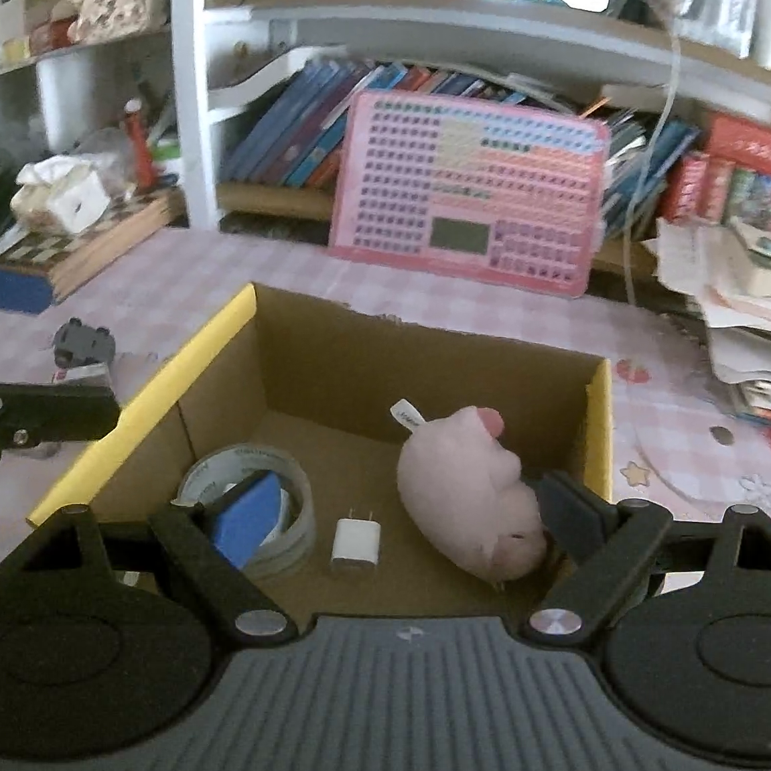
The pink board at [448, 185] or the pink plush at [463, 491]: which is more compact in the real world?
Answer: The pink plush
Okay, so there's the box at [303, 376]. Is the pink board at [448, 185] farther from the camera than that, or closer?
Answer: Farther
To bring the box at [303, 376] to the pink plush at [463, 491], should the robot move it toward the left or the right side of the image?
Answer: Right
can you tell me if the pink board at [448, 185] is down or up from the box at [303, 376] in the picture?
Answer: Up
